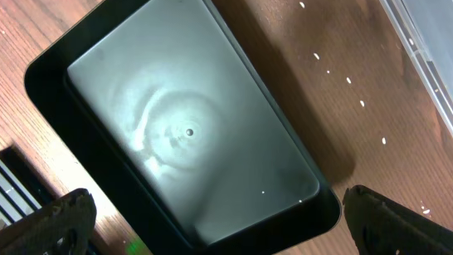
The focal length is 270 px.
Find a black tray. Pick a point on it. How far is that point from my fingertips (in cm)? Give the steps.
Where the fingertips would meet: at (214, 201), depth ≈ 9.5 cm
Black tray: at (149, 94), depth ≈ 27.1 cm
Forward = object depth - fingertip depth = 27.1 - 9.5 = 17.6 cm
Right of the fingertips ≈ -6.6 cm
Down from the fingertips ≈ -4.5 cm
Distance = sqrt(forward^2 + right^2 + down^2) = sqrt(17.6^2 + (-6.6)^2 + (-4.5)^2) = 19.3 cm
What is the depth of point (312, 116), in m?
0.256
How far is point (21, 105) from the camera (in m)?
0.299
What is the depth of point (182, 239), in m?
0.309
